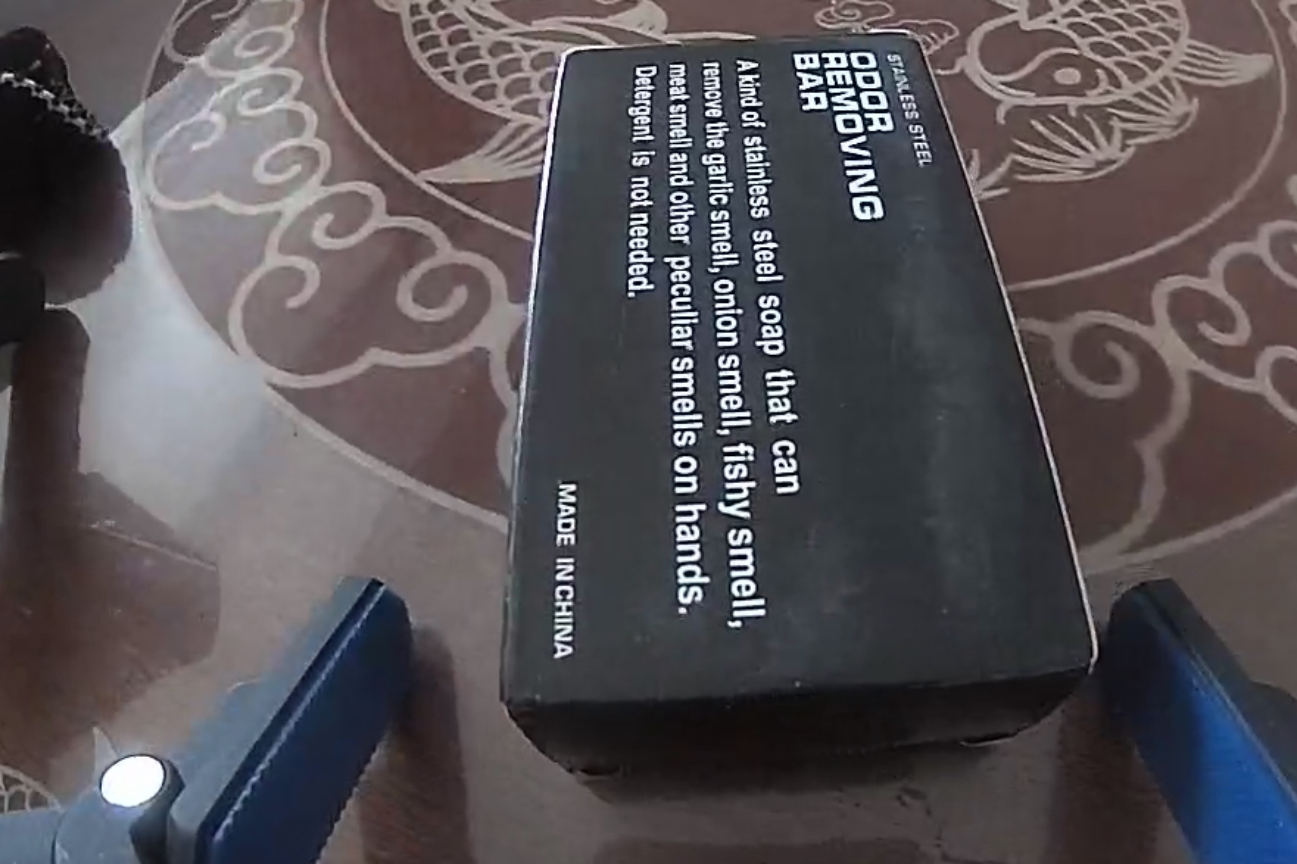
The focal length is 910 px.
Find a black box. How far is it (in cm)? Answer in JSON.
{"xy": [788, 498], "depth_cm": 9.4}
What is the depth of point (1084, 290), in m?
0.15
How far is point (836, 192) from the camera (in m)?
0.12
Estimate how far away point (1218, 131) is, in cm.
17.8
